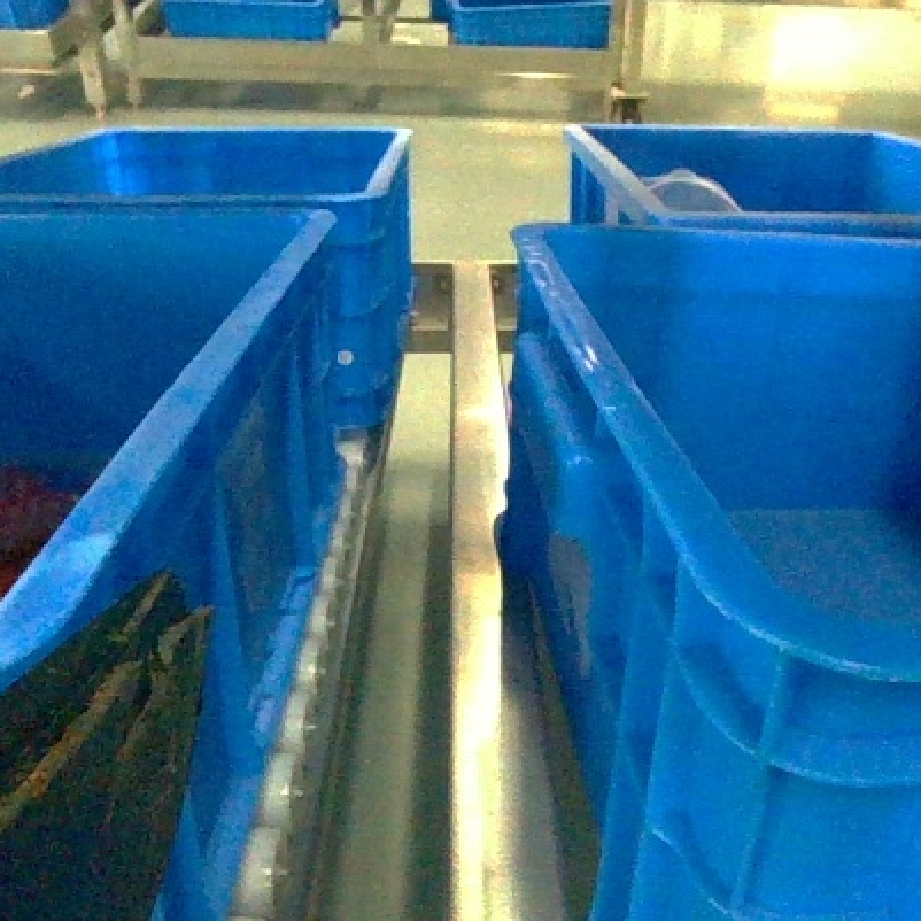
[request] Does aligning the hand with the blue crate at (805,743) involve moving right?
1. Yes
2. No
[reply] 1
[request] What's the camera's distance to the blue crate at (805,743)?
1. 14 inches
2. 7 inches
3. 30 inches
4. 3 inches
[reply] 2
